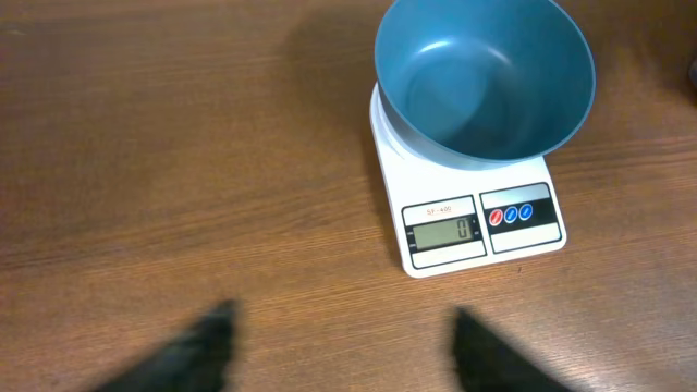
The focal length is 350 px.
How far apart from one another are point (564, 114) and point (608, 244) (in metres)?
0.148

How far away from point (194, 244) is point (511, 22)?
343 millimetres

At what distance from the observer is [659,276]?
1.083 ft

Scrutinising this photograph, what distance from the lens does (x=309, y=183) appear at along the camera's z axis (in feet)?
1.108

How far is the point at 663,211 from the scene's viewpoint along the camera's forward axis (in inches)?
13.76

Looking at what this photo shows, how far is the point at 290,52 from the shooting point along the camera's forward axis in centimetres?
38.0

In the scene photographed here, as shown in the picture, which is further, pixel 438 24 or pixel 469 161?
pixel 438 24

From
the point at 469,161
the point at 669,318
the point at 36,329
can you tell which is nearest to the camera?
the point at 469,161

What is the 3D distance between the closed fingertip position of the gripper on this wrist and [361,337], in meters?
0.222

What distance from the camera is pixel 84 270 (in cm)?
30.3

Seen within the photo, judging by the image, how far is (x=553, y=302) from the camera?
31.8cm

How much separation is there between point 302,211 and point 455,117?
0.549ft

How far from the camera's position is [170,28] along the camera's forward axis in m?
0.382

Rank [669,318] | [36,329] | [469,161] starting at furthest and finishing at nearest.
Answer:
[669,318]
[36,329]
[469,161]

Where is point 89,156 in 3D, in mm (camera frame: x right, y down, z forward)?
(-247, -39, 334)

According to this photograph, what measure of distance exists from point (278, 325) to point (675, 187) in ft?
1.364

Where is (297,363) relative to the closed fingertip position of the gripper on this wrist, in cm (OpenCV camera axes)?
(-4.2, 10.4, 19.6)

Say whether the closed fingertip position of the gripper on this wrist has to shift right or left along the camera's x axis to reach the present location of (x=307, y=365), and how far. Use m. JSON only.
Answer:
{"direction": "left", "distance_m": 0.033}

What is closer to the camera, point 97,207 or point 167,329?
point 167,329

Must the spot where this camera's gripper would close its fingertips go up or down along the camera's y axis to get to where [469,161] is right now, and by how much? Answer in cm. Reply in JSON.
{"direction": "up", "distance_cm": 5.9}

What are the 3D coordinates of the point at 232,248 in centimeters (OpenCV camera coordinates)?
(-10.4, 4.6, 31.6)

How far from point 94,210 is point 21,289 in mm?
83

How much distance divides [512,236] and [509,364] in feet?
0.902

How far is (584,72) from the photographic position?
27.1 cm

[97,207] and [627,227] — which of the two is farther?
[627,227]

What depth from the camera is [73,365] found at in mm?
282

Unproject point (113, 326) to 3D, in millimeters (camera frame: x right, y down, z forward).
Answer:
(-196, 108, 292)
